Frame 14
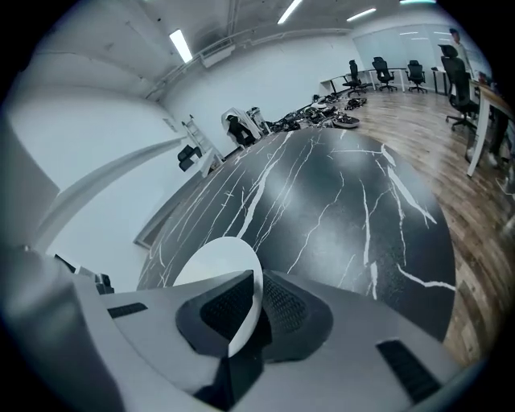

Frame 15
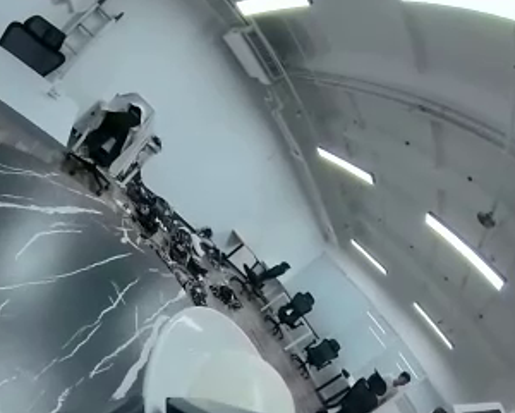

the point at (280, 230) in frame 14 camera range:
149 mm
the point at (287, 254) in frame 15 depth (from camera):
7312 mm
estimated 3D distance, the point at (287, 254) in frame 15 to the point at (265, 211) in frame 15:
1756 mm
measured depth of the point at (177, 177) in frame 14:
2045 mm
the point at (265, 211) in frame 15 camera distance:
6178 mm
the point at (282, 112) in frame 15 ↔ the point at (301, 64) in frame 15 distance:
897 mm
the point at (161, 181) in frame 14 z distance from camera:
1567 mm
